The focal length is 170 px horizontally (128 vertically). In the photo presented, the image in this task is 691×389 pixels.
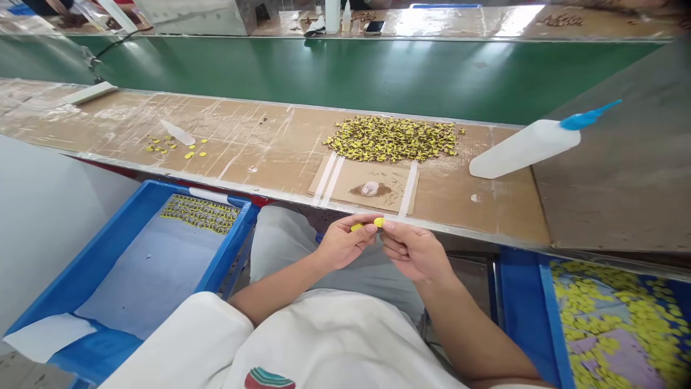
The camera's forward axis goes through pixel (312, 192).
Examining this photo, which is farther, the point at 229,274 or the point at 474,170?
the point at 229,274

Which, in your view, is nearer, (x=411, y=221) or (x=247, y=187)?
(x=411, y=221)

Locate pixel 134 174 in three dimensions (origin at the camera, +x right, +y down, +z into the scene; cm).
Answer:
(-160.9, -22.1, 152.4)

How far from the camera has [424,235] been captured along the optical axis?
0.827 ft

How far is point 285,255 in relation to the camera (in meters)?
0.448

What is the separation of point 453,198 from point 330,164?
0.301m

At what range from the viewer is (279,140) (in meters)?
0.506

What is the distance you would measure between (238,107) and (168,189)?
0.506 meters

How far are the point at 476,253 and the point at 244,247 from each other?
974 mm

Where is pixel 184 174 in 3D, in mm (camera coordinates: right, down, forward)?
(-365, -71, 480)

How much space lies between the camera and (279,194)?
0.425 m

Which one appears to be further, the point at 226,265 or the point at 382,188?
the point at 226,265

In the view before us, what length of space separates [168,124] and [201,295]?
0.543 m

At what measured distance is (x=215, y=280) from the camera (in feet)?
1.619

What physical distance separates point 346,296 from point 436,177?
0.398m

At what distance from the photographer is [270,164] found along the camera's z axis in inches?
18.38

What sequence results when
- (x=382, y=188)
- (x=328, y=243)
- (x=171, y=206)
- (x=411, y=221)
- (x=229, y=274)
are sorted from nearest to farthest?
1. (x=328, y=243)
2. (x=411, y=221)
3. (x=382, y=188)
4. (x=229, y=274)
5. (x=171, y=206)

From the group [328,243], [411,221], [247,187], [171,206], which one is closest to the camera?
[328,243]

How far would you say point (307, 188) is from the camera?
1.380 feet

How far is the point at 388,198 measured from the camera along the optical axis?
0.391 metres

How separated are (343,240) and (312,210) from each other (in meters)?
0.820

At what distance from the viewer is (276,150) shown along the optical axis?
19.17 inches

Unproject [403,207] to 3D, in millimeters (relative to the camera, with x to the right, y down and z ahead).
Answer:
(202, 42, 377)
